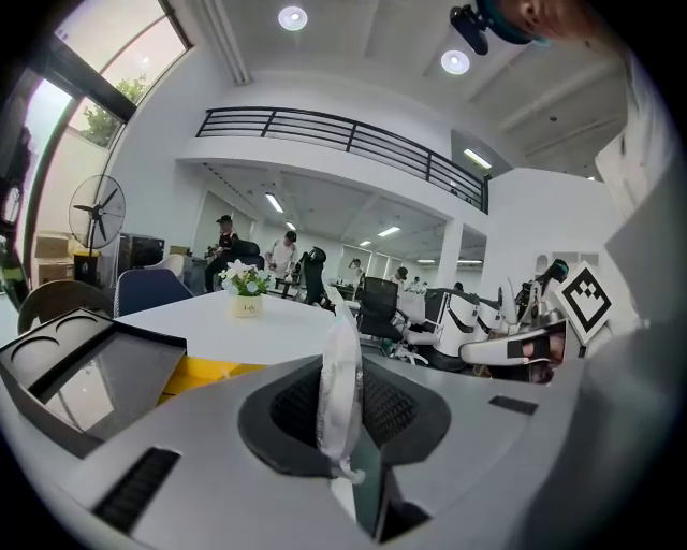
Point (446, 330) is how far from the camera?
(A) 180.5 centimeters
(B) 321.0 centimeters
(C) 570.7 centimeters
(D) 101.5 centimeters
(A)

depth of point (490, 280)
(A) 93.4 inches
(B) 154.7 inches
(A)

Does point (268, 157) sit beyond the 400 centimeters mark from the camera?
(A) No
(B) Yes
(A)

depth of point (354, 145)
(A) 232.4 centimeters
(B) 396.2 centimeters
(A)

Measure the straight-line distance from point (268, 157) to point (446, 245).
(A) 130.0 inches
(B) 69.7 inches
(A)

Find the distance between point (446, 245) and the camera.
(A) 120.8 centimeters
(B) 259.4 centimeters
(B)

